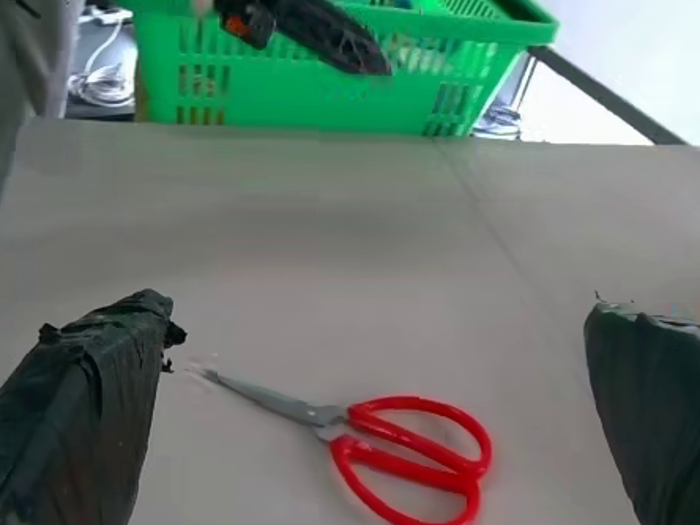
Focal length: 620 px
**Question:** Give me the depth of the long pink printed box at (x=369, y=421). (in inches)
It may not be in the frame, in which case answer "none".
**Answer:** none

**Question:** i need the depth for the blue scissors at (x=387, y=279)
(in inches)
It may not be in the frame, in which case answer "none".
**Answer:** none

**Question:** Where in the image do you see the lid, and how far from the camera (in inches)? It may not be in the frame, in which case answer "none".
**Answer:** none

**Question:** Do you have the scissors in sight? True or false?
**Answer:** True.

